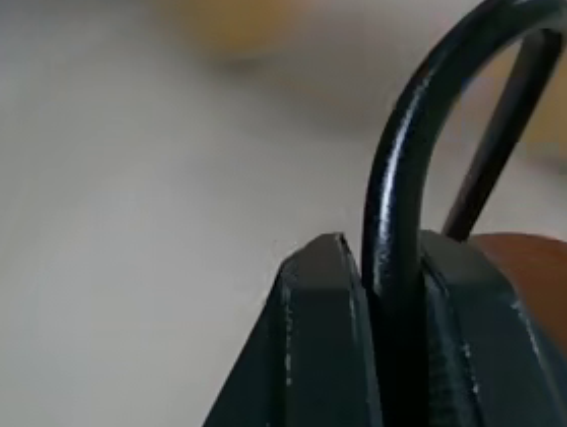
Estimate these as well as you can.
- Give an estimate of the distance between the spot at pixel 435,399 and the spot at pixel 482,326. I need it in inches. Just the number.
= 0.3
- Give an estimate of the distance between the spot at pixel 360,273 and the spot at pixel 537,1. I need it in inches. Just the number.
= 1.6
- Give an estimate of the distance between the spot at pixel 435,393 and the spot at pixel 429,285. I need it in inches. Just the number.
= 0.4
- Range to the spot at pixel 435,393? I need it in inches. Just the number.
= 2.9
- Is the spot at pixel 551,419 set back farther from the camera than the spot at pixel 537,1?
= No.
- Camera distance of the spot at pixel 360,273? I need it in inches. Just the number.
= 3.3
- Let me know the depth of the spot at pixel 482,326. I need it in inches. Just the number.
= 2.9
